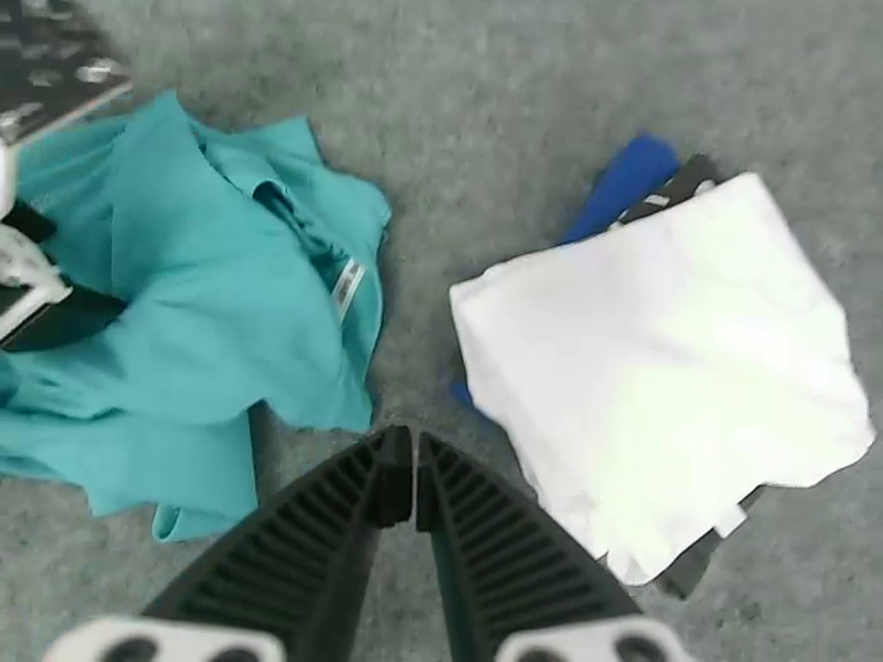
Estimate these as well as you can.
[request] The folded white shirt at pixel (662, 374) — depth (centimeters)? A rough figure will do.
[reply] Roughly 27 cm from the viewpoint.
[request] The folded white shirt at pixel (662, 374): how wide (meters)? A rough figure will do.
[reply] Approximately 0.17 m.
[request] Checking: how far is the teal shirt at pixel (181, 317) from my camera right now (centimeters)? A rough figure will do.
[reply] Close to 26 cm.
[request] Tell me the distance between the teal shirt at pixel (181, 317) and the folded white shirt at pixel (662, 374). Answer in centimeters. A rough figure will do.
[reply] Approximately 21 cm.
